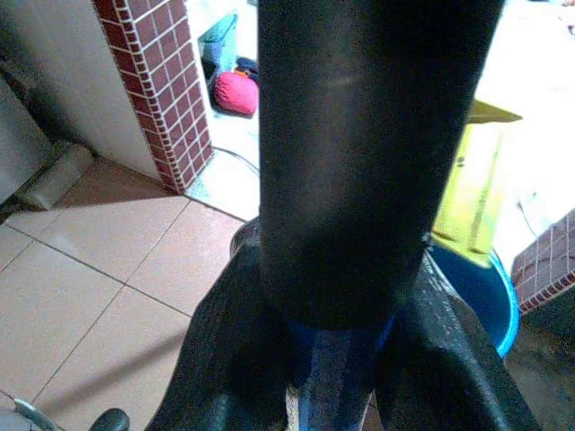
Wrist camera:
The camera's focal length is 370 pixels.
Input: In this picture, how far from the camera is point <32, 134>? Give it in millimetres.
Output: 902
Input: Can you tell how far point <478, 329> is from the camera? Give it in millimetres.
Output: 61
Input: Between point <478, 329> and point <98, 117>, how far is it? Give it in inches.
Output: 40.9
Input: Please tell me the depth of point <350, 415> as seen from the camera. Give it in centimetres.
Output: 7.5
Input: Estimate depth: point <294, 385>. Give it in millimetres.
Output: 70
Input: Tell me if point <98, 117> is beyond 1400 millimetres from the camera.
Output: nope
